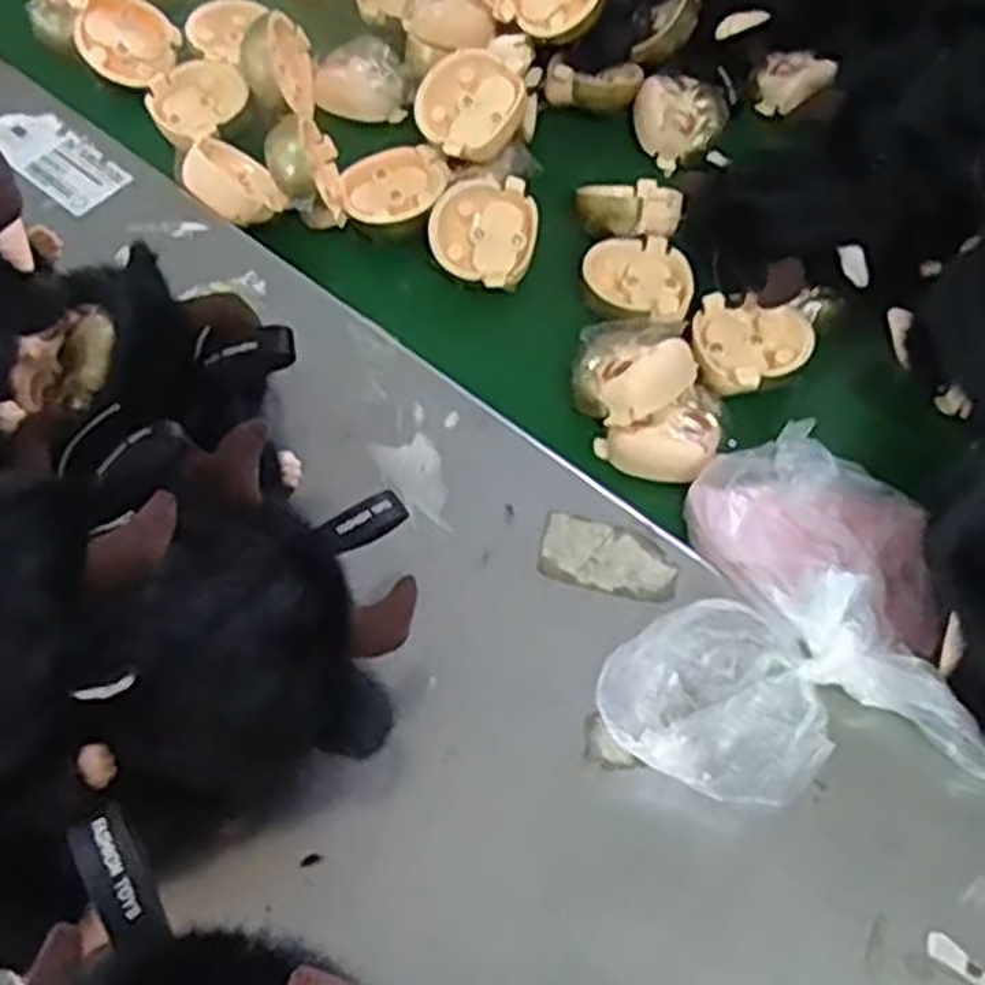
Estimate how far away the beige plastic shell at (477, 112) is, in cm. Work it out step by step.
Opposite edges: (413, 104), (526, 104)
True size ≈ 5.2 cm
Apparent size = 526 - 413 = 113 px
Focal length ≈ 1000 px
Depth = focal length * true size / apparent size = 1000 * 5.2 / 113 = 46.0 cm
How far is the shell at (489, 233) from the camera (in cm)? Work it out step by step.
Opposite edges: (488, 177), (489, 289)
True size ≈ 5.1 cm
Apparent size = sqrt((489 - 488)^2 + (289 - 177)^2) = 112 px
Depth = focal length * true size / apparent size = 1000 * 5.1 / 112 = 45.5 cm
